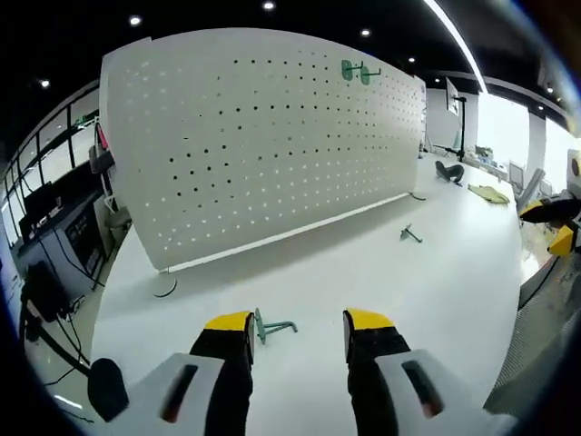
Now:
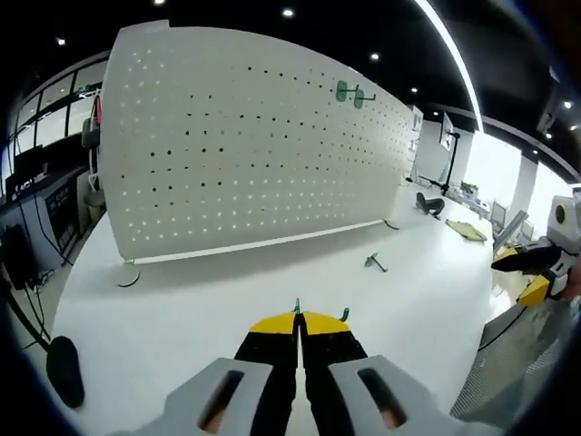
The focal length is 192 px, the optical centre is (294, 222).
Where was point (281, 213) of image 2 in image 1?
[312, 198]
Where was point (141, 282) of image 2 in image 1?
[178, 290]
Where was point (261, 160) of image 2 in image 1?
[282, 149]
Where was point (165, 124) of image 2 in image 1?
[179, 129]
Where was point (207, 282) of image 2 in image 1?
[247, 278]
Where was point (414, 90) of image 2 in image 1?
[411, 60]
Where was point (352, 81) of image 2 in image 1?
[355, 58]
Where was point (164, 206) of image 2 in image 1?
[192, 209]
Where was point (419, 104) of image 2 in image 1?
[420, 73]
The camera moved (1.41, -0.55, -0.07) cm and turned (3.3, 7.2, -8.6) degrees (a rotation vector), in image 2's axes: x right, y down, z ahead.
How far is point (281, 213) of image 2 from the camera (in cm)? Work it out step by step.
In image 1: (312, 198)
Lens distortion: small
Without the rotation = (312, 198) rotated by (-3.3, -7.2, 8.6) degrees = (290, 210)
Shift in x = 290 - 281 = 9 px, too small to triangulate
Depth by eye ≈ 36.1 cm
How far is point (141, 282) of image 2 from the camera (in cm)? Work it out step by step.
In image 1: (178, 290)
Lens distortion: too large to triangulate
Depth by eye ≈ 21.5 cm
